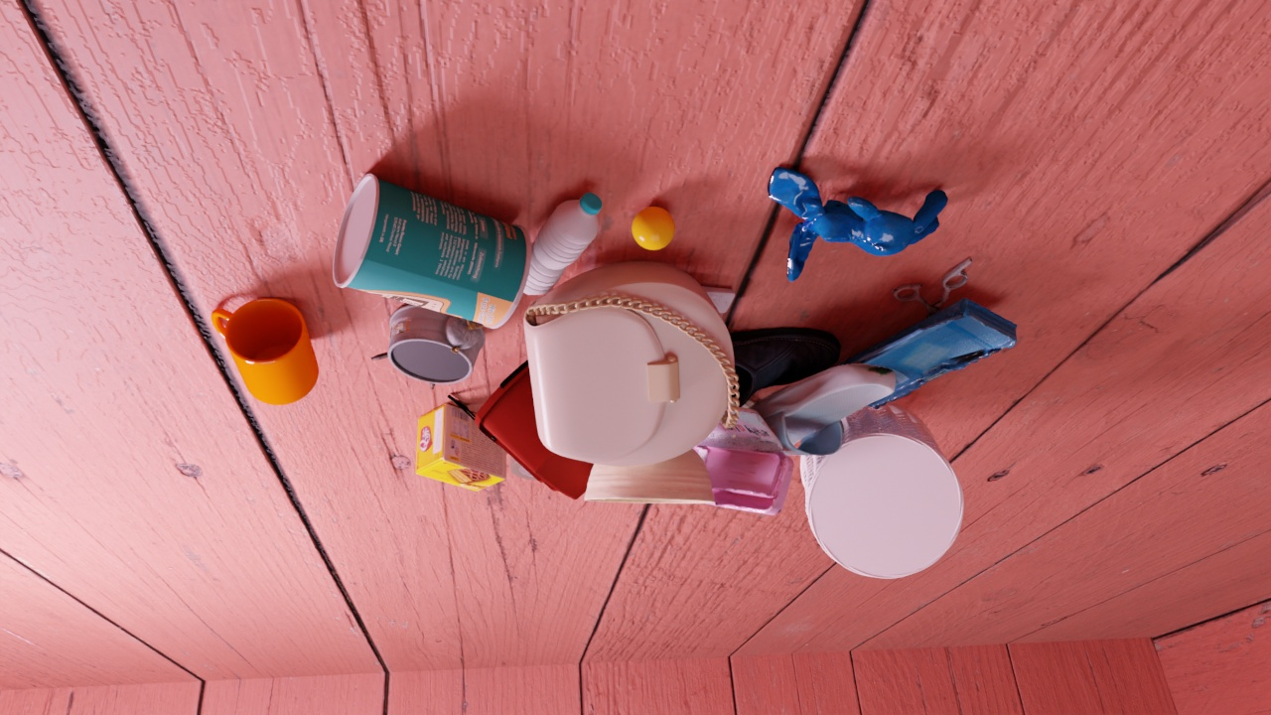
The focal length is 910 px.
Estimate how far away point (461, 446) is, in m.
1.175
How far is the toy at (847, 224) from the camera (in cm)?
84.7
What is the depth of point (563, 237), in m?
0.830
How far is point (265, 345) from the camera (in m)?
0.921
